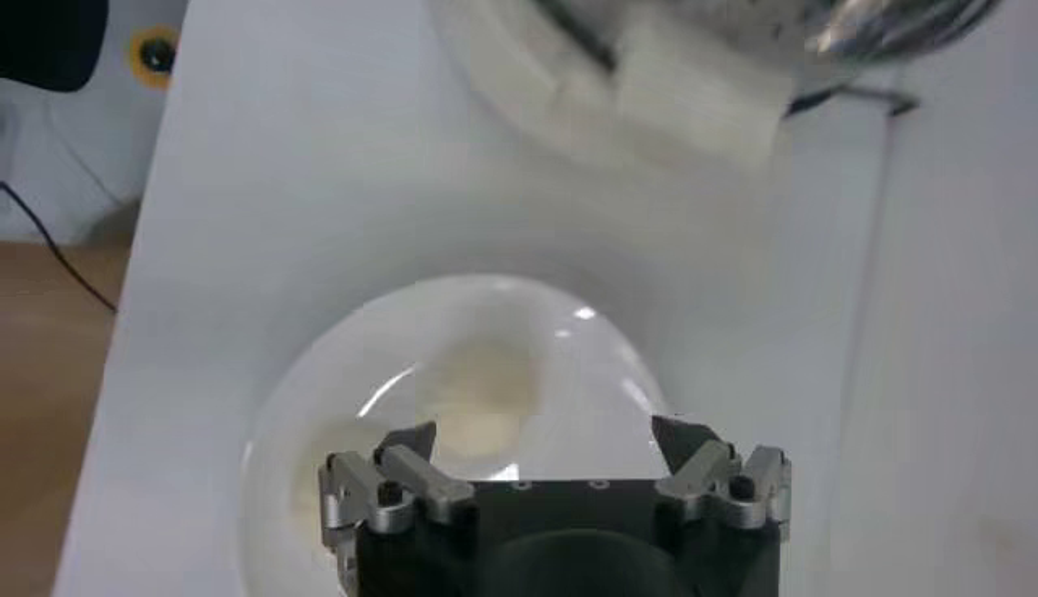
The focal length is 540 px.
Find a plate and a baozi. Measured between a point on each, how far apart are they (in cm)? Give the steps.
Plate: at (600, 380), depth: about 40.9 cm
Baozi: at (479, 398), depth: about 39.2 cm
Difference in the image plane: about 9.2 cm
Depth difference = 40.9 - 39.2 = 1.7 cm
Straight-line distance = sqrt(difference in the image plane^2 + depth difference^2) = sqrt(9.2^2 + 1.7^2) = 9.4 cm
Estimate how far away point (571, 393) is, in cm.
41.0
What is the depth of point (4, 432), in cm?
96.2
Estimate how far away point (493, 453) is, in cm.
39.7
